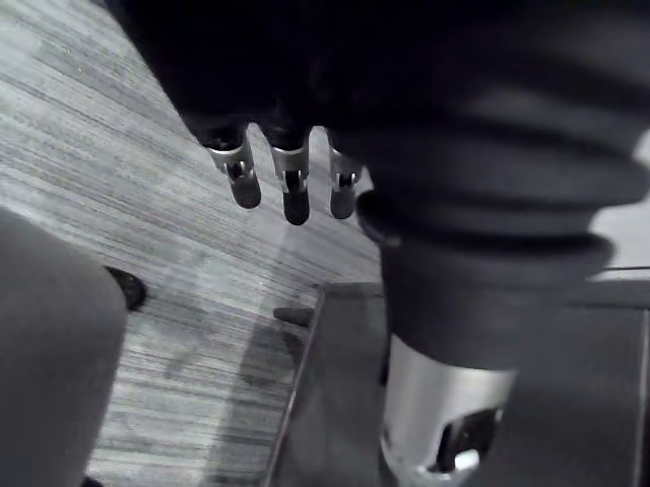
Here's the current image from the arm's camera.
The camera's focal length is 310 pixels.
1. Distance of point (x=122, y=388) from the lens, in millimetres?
approx. 503 millimetres
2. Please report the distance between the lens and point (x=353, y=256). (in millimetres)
approx. 728 millimetres
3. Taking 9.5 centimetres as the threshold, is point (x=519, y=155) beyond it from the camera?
nope
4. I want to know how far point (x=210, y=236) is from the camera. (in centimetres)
approx. 57.3 centimetres
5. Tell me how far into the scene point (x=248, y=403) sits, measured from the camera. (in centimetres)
approx. 61.2 centimetres
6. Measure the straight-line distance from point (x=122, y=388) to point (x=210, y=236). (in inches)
approx. 11.2 inches
